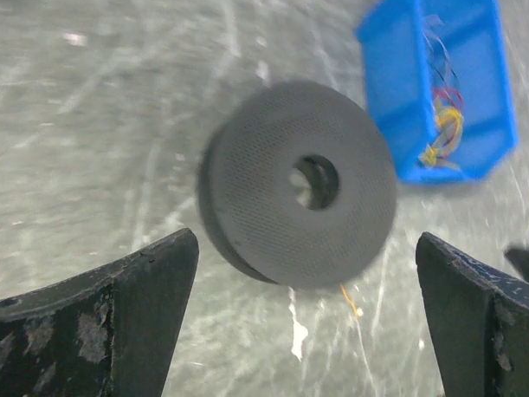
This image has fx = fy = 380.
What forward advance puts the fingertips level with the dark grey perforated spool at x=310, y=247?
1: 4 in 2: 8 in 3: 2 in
1: 4 in
